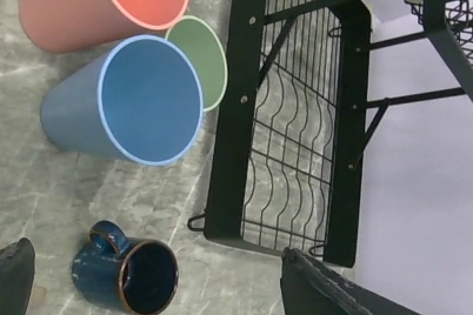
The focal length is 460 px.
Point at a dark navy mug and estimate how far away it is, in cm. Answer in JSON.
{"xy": [144, 282], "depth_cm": 41.0}
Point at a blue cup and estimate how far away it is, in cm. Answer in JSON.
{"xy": [131, 106], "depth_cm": 36.5}
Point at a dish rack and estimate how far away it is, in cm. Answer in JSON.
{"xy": [295, 133], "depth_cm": 68.2}
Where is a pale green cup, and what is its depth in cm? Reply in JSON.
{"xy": [193, 35], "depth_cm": 39.7}
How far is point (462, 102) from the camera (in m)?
0.806
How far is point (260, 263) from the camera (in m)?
0.618
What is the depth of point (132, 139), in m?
0.363
